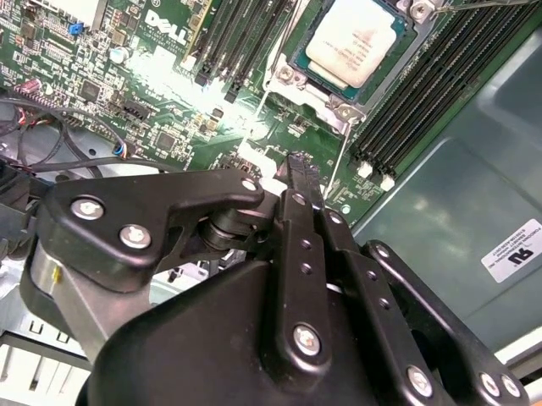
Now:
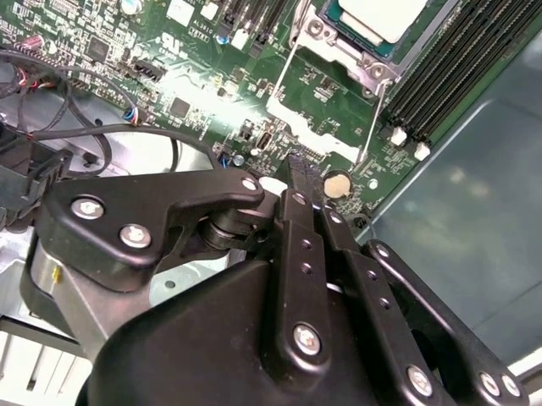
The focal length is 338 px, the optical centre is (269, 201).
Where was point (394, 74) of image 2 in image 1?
[360, 113]
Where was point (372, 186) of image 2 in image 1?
[345, 211]
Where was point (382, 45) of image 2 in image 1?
[347, 89]
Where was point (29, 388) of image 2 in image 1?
[31, 388]
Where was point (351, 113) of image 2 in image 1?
[323, 147]
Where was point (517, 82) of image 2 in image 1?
[471, 124]
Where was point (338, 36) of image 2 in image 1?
[307, 81]
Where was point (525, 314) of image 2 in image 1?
hidden
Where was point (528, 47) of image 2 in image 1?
[482, 91]
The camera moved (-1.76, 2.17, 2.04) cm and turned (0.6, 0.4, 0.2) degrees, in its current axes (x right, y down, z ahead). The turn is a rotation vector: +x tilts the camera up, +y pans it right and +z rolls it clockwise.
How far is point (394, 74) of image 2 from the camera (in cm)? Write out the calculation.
Match in image 1: (360, 113)
Lens distortion: small
With the camera's turn undone = (360, 113) rotated by (-0.6, -0.4, -0.2) degrees = (357, 117)
Parallax in y = 117 − 74 = 43 px
Pixels from centre = 117 − 201 = -84 px
Depth = (focal length × move down − pixels from centre × move ahead) / parallax = (338 × 2.17 − (-84) × 2.04) / 43 = (733.46 − (-171.36)) / 43 = 904.82 / 43 = 21.0 cm
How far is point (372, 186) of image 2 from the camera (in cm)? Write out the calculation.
Match in image 1: (345, 211)
Lens distortion: small
With the camera's turn undone = (345, 211) rotated by (-0.6, -0.4, -0.2) degrees = (343, 214)
Parallax in x = 343 − 372 = -29 px
Pixels from centre = 343 − 269 = 74 px
Depth = (focal length × move right − pixels from centre × move ahead) / parallax = (338 × (-1.76) − 74 × 2.04) / (-29) = (-594.88 − 150.96) / (-29) = -745.84 / (-29) = 25.7 cm
